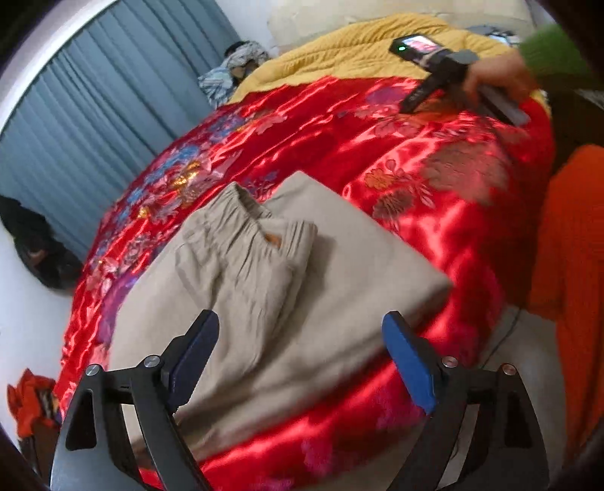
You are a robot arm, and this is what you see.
Report the depth value at the spot at pixel [399, 345]. I need it in cm.
The depth is 8.9 centimeters.
Find the distance between the spot at pixel [480, 323] and the camera. I need it in cm.
Looks like 10.9 centimeters.
Tell me which of the spot at pixel [387, 435] and the spot at pixel [136, 206] is more distant from the lens.
The spot at pixel [136, 206] is farther.
Is the spot at pixel [392, 115] farther from the camera than the spot at pixel [144, 192]?
No
How far away does the spot at pixel [204, 96] sit from the point where this was shot? I need it in cm.
It's about 173.9 centimeters away.
